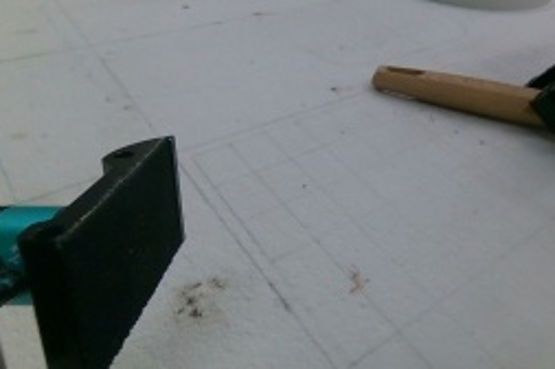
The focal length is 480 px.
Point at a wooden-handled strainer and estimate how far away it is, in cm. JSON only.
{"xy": [461, 93], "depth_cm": 28.1}
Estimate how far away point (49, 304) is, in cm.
6.4
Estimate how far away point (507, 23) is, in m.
0.423
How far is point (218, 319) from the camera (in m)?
0.154
